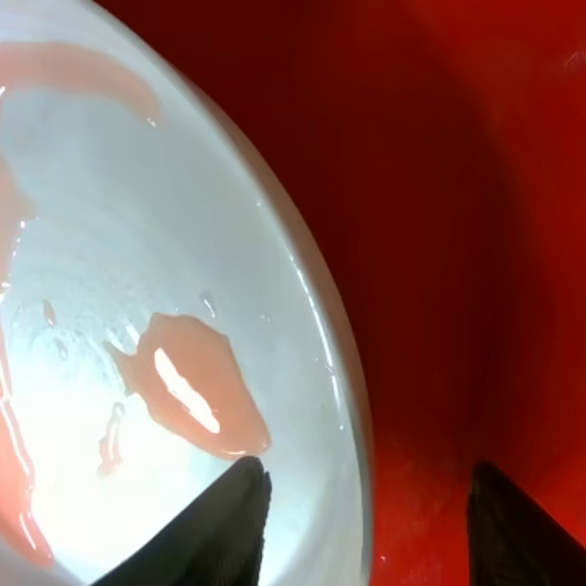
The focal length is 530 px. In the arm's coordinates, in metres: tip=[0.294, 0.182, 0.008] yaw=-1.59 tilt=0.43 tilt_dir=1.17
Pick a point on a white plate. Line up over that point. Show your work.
White plate: pixel (166, 233)
Where the gripper would land: (383, 453)
Gap right in the picture ≈ -0.047 m
Gap up in the picture ≈ 0.041 m
Picture right, in the arm's axes = (cos(yaw), sin(yaw)) = (cos(-1.59), sin(-1.59)) = (-0.019, -1.000)
Picture up, in the arm's axes = (-sin(yaw), cos(yaw)) = (1.000, -0.019)
Move = gap right * picture right + gap up * picture up = -0.047 * (-0.019, -1.000) + 0.041 * (1.000, -0.019) = (0.042, 0.046) m
Goal = tip + move = (0.294, 0.182) + (0.042, 0.046) = (0.336, 0.228) m
Length of the move = sqrt(0.042^2 + 0.046^2) = 0.062 m
Lined up already (within 0.02 m)? 0.062 >= 0.02, so no
